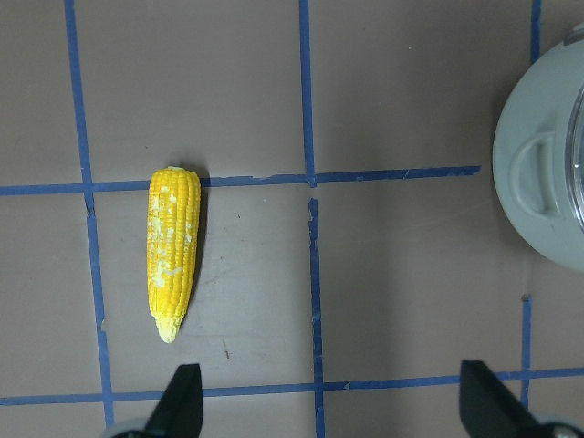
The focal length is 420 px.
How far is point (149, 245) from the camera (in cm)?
41.9
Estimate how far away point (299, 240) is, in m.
0.462
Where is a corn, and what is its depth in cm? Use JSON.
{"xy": [175, 187], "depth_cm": 40.7}
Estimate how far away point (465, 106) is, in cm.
44.9
